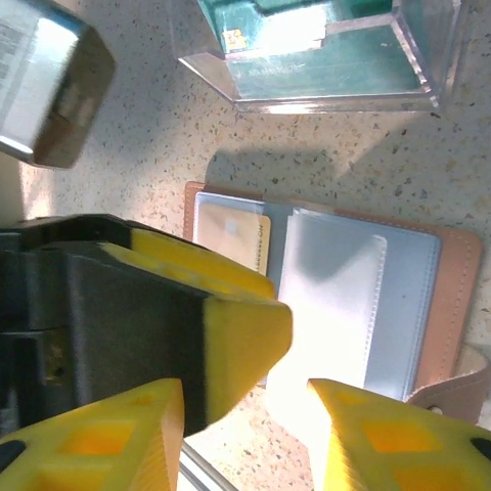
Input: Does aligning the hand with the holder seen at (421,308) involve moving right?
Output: yes
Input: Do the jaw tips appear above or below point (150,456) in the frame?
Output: above
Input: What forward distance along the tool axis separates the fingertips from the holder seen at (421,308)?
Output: 2.3 in
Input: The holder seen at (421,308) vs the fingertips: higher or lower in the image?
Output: higher
